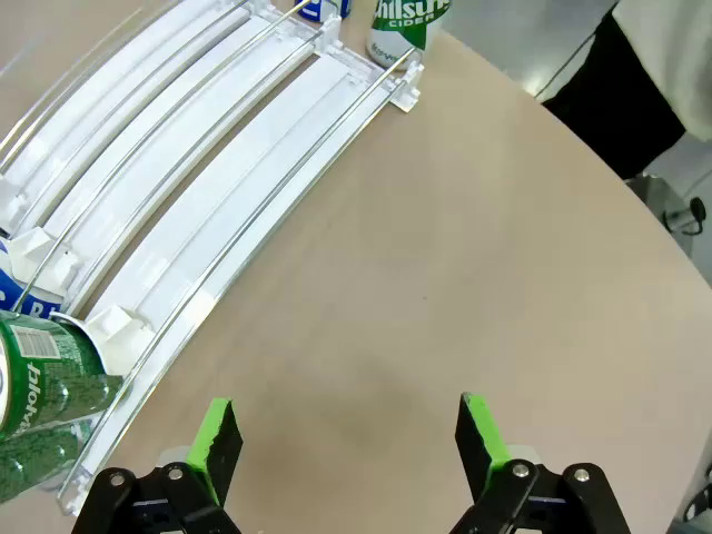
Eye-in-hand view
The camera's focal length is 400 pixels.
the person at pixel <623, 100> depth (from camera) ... 519 mm
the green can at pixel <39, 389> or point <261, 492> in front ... the green can at pixel <39, 389>
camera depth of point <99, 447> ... 206 mm
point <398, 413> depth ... 251 mm
